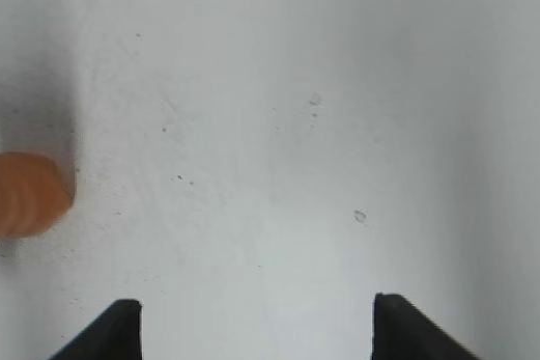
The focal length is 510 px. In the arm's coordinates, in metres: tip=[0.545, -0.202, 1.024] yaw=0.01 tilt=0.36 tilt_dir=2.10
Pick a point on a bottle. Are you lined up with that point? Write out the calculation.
Bottle: pixel (9, 194)
Going straight down, the gripper lands at: (313, 225)
Gap right in the picture ≈ -0.177 m
Gap up in the picture ≈ 0.025 m
Picture right, in the arm's axes = (cos(yaw), sin(yaw)) = (cos(0.01), sin(0.01)) = (1.000, 0.010)
Picture up, in the arm's axes = (-sin(yaw), cos(yaw)) = (-0.010, 1.000)
Move = gap right × picture right + gap up × picture up = -0.177 × (1.000, 0.010) + 0.025 × (-0.010, 1.000) = (-0.177, 0.023) m
New position = tip + move = (0.545, -0.202) + (-0.177, 0.023) = (0.368, -0.179) m
Length of the move = √((-0.177)² + 0.023²) = 0.178 m
Lined up (within 0.02 m)? 0.178 ≥ 0.02, so no
